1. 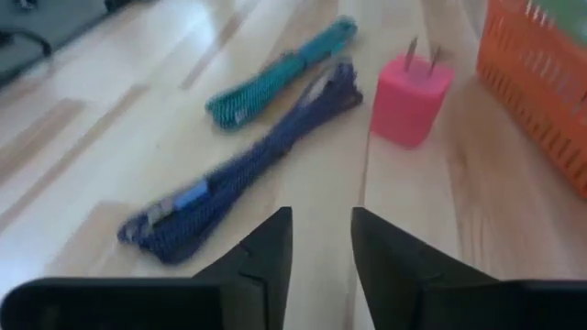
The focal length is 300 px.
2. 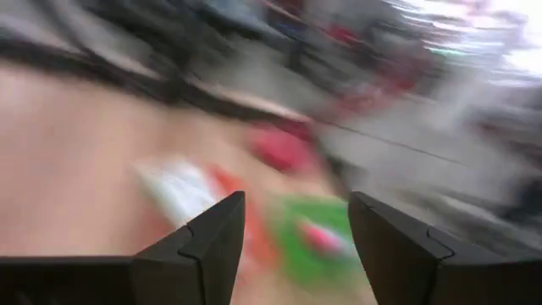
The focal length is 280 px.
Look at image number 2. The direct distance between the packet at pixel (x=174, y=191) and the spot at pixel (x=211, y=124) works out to 0.31 m.
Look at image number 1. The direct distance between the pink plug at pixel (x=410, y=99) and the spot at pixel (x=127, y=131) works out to 0.17 m.
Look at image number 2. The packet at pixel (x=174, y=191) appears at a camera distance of 0.31 m.
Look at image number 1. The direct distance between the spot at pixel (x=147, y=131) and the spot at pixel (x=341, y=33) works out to 0.18 m.
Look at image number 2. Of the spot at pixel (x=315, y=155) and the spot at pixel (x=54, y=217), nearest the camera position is the spot at pixel (x=54, y=217).
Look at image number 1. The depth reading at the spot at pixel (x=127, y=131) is 0.19 m.
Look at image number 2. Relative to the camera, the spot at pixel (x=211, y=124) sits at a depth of 0.60 m.
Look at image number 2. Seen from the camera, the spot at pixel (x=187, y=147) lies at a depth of 0.49 m.
